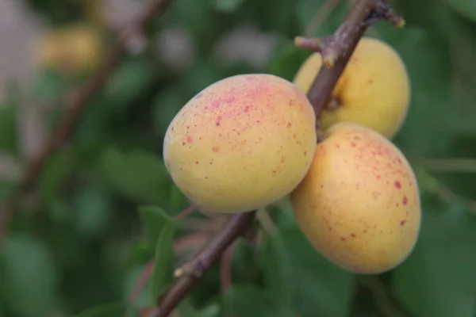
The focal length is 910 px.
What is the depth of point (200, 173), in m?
0.265
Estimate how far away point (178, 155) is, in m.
0.269
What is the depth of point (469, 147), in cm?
37.9
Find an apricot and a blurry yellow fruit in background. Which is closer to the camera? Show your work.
Apricot: at (241, 143), depth ≈ 26.3 cm
Blurry yellow fruit in background: at (365, 88), depth ≈ 30.0 cm
Depths: 26.3 < 30.0
Answer: apricot
